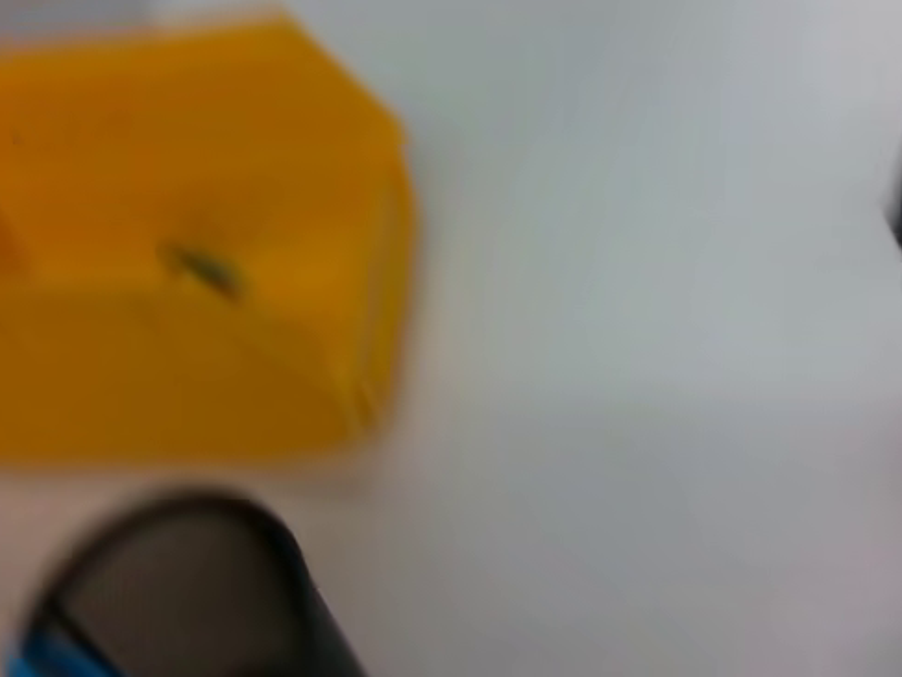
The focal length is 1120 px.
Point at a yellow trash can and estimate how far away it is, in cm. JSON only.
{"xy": [128, 250], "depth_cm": 53.8}
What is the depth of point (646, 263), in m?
0.452
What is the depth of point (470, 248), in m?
0.484
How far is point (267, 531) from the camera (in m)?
0.294
